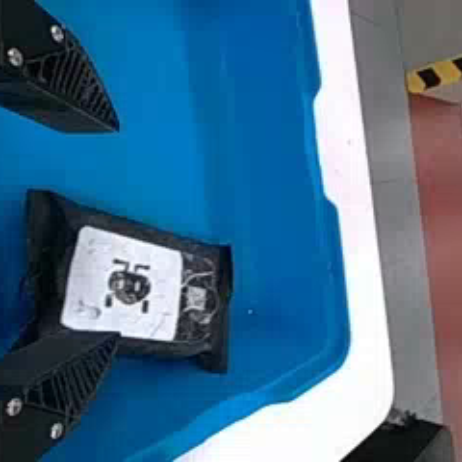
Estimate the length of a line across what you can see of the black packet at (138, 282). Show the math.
True span ≈ 12.3 cm
Edge pixels: (29, 268), (229, 294)
Apparent span = √((229 − 29)² + (294 − 268)²) = 202 px
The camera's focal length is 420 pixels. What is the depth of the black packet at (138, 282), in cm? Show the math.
Distance from the camera = focal length × true span ÷ apparent span = 420 × 12.3 ÷ 202 = 25.6 cm
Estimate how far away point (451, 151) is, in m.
2.765
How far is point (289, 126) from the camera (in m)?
0.311
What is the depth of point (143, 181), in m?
0.290
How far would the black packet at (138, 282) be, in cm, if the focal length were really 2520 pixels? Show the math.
Distance from the camera = focal length × true span ÷ apparent span = 2520 × 12.3 ÷ 202 = 153.4 cm
